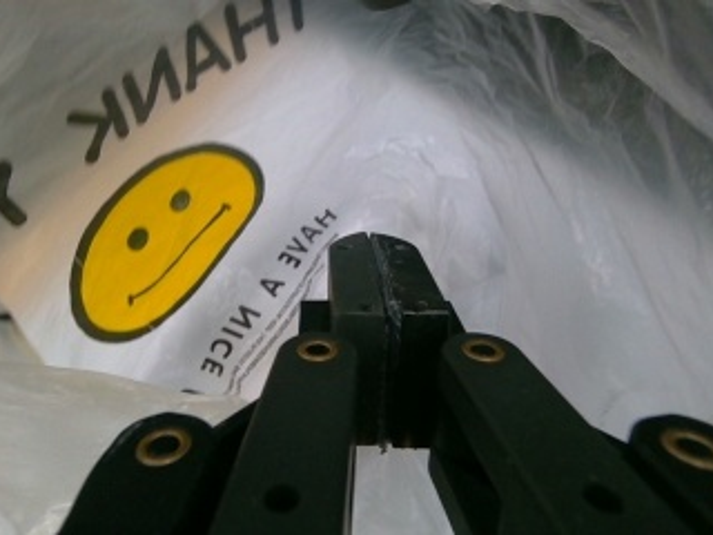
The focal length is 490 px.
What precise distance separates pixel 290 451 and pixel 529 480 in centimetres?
2.5

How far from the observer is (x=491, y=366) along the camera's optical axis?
70mm

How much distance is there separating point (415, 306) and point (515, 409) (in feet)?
0.084

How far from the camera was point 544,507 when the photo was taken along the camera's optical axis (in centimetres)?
4.9

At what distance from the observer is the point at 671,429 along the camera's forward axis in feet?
0.203

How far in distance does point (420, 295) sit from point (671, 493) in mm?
44

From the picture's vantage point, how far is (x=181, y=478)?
51mm

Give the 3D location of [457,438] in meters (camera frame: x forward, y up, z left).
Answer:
(0.075, -0.026, -0.015)

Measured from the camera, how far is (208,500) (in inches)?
2.14

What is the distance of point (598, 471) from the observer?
0.052m

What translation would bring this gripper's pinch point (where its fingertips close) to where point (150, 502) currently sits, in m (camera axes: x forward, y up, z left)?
(-0.066, -0.017, 0.022)

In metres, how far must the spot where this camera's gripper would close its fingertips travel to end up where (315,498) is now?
0.067

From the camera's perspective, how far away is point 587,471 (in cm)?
5.2

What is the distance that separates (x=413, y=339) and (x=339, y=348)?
0.046ft

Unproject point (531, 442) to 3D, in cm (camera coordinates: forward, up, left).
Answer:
(5.6, -2.0, -2.0)

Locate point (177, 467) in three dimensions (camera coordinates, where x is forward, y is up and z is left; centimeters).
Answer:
(5.3, -2.2, 2.0)

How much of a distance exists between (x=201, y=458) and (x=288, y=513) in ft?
0.043

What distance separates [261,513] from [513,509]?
27 millimetres

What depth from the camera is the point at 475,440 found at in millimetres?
63

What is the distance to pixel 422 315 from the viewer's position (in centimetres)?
8.1

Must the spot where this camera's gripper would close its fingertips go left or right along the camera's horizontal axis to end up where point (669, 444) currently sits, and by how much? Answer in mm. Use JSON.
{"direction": "right", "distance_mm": 36}
